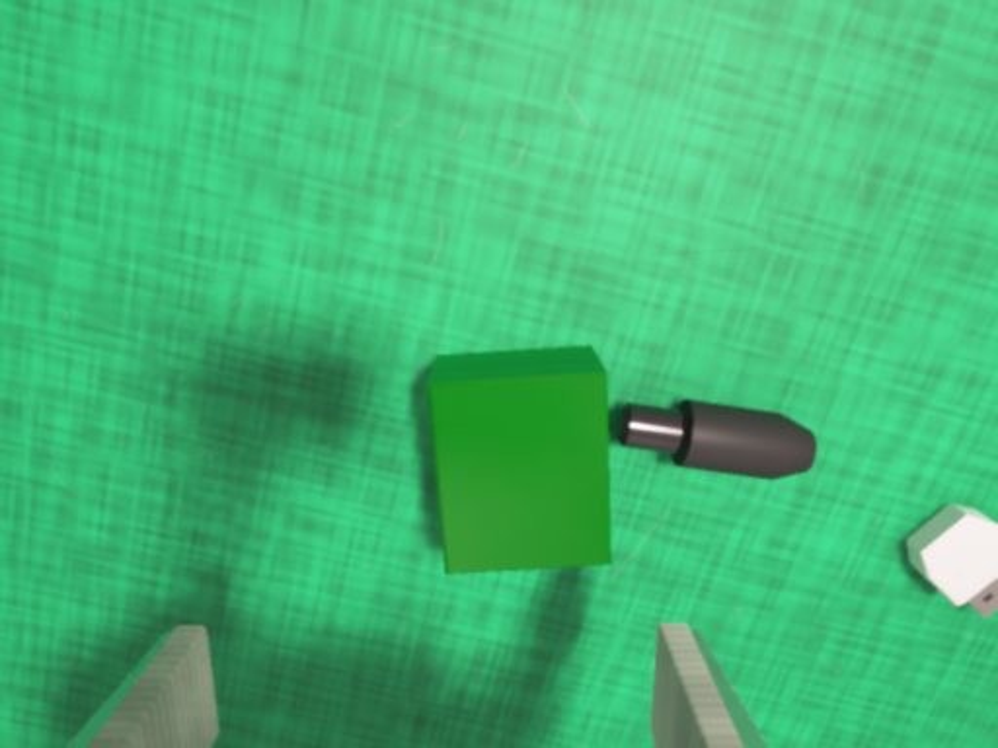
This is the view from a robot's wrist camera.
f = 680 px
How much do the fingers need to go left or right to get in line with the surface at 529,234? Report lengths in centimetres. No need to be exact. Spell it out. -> Right: two centimetres.
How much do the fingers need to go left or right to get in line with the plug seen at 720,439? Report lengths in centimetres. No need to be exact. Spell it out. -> Right: six centimetres.
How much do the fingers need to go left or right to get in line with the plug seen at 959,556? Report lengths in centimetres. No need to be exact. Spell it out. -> Right: twelve centimetres.
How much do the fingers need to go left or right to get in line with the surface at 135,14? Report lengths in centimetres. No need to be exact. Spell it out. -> Left: six centimetres.
